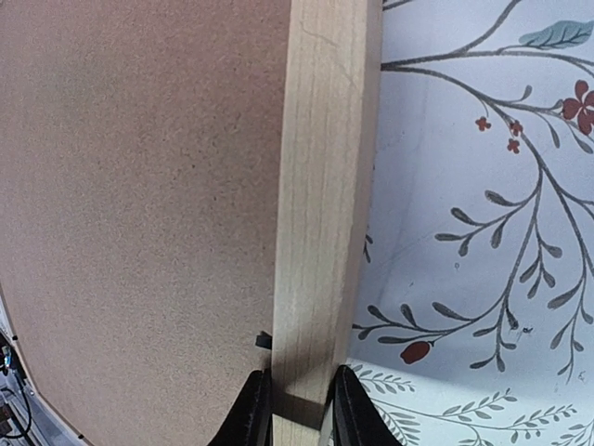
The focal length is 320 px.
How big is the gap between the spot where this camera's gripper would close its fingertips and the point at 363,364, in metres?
0.024

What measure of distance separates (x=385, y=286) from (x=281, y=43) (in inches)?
3.15

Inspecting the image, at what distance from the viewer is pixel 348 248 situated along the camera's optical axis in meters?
0.075

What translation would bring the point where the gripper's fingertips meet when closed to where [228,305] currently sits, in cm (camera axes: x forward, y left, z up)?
(1.3, 2.6, 2.3)

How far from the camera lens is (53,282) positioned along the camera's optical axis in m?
0.154

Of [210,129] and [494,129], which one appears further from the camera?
[210,129]

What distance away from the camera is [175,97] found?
0.097 m

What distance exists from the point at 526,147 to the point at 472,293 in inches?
1.80

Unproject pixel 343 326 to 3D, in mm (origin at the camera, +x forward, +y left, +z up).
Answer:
(86, -13, -30)

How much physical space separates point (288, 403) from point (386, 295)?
4.6cm

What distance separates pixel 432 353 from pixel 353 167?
0.226ft

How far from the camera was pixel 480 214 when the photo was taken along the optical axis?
0.080 metres

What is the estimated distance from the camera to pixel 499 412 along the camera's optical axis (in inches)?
3.42

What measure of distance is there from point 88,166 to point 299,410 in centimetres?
13.1

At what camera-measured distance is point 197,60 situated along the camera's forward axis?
0.302ft

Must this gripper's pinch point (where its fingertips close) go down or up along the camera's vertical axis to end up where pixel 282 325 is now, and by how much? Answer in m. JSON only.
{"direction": "up", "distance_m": 0.024}

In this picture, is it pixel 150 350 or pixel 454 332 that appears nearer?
pixel 454 332

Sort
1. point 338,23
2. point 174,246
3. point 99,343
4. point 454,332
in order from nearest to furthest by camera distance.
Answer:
point 338,23 → point 454,332 → point 174,246 → point 99,343

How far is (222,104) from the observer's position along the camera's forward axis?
0.302ft

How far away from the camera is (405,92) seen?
8.1 cm

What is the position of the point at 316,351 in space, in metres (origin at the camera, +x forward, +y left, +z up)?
(0.080, -0.005, -0.035)

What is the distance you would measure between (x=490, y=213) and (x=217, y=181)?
0.083 m

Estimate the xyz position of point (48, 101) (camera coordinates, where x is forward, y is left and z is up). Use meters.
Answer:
(0.127, 0.136, 0.065)

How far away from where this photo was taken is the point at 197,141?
0.098m

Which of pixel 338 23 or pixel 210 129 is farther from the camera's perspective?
pixel 210 129

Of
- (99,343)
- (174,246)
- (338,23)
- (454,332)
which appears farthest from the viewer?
(99,343)

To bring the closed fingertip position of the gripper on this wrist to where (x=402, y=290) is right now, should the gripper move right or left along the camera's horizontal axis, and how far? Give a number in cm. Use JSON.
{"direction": "right", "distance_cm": 3.1}
